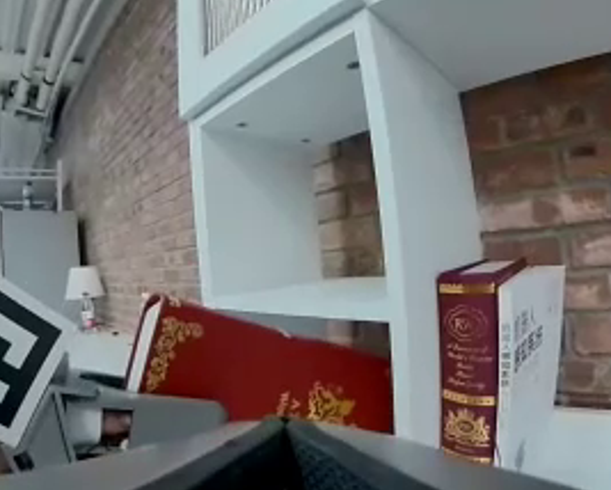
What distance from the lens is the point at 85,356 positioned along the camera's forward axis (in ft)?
3.803

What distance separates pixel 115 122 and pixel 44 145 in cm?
215.1

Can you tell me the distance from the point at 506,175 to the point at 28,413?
565 millimetres

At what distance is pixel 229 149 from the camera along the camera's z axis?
1.553 feet

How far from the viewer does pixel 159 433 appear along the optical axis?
0.171 m

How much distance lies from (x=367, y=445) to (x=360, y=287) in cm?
32.4

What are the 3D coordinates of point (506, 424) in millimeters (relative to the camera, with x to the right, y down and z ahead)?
(165, 145, 242)

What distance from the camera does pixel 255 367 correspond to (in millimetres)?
240

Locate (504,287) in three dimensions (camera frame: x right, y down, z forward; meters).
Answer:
(0.157, 0.033, 0.253)

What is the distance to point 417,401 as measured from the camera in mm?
263

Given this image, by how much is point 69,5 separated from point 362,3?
205.2cm

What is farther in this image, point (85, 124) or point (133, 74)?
point (85, 124)

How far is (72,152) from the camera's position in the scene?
2303mm

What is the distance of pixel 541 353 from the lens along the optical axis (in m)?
0.306

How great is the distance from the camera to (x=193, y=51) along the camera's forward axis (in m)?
0.423

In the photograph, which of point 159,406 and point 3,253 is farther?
point 3,253

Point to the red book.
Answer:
(257,362)

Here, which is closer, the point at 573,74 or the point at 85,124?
the point at 573,74
